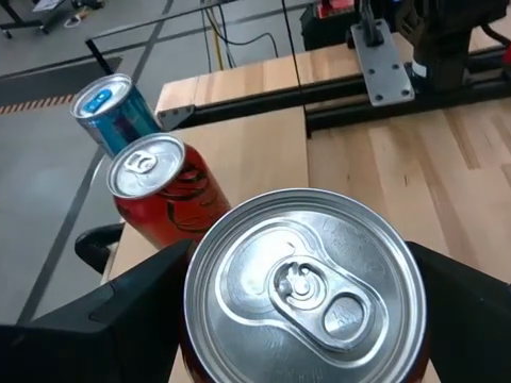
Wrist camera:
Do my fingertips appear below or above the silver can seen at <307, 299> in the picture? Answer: above
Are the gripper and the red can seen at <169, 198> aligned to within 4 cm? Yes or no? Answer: no
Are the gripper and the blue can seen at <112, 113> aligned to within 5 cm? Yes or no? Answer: no
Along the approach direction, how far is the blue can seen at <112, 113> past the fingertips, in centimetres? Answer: 16.3 cm
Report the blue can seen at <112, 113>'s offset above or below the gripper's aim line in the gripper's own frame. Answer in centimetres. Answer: up by 2.5 cm
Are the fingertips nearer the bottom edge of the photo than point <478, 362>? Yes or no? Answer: no
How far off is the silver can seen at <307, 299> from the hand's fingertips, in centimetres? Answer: 3.3 cm
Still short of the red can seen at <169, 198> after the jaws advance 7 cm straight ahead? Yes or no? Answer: yes
